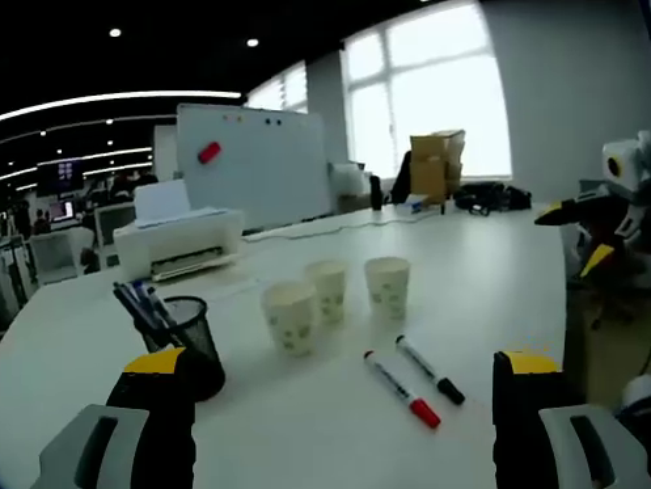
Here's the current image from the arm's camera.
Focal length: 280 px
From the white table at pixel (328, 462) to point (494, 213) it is 1.352 m.
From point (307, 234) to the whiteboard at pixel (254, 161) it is 0.459 m.
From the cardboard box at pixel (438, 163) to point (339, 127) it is 1.912 m.
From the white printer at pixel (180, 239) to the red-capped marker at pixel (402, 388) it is 0.736 m.
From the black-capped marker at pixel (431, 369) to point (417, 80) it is 2.714 m.
